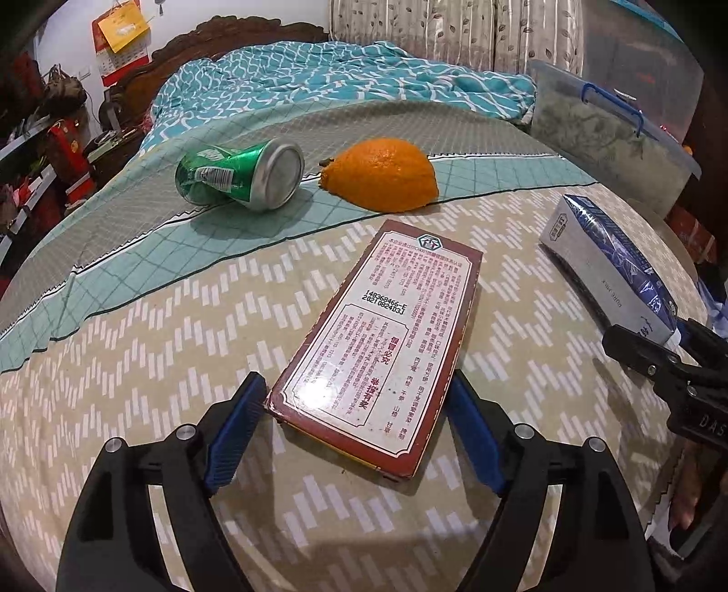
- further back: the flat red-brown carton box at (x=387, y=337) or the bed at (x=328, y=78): The bed
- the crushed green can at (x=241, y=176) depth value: 15.6 cm
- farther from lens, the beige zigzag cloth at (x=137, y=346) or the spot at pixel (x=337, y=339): The beige zigzag cloth at (x=137, y=346)
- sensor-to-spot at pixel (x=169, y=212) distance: 22.1 cm
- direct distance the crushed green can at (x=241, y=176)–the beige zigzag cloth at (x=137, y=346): 12.7 cm
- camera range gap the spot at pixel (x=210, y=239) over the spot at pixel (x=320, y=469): 8.7 cm
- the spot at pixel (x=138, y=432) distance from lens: 10.1 cm
